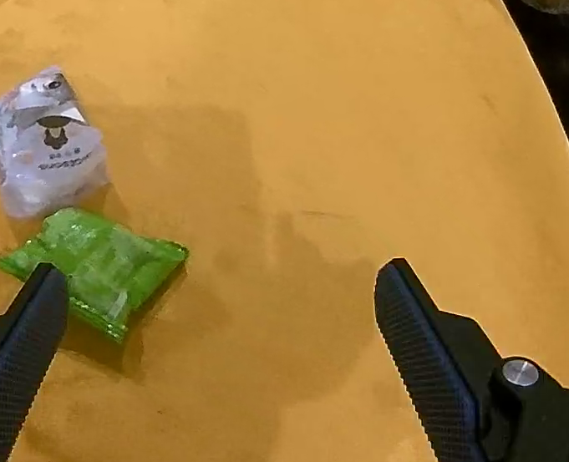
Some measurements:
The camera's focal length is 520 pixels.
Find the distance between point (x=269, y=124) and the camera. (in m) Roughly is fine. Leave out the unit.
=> 0.25
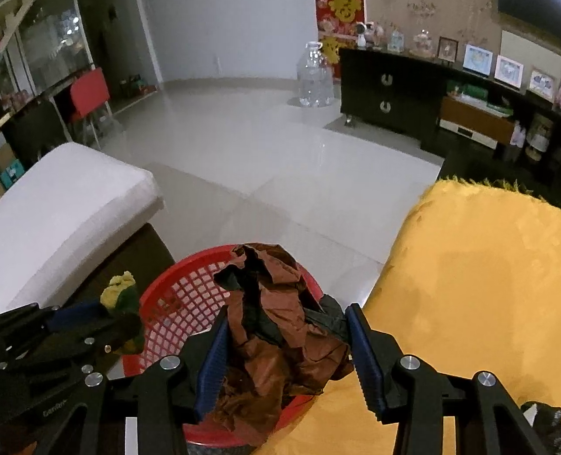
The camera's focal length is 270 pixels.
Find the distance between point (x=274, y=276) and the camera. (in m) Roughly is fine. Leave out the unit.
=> 0.11
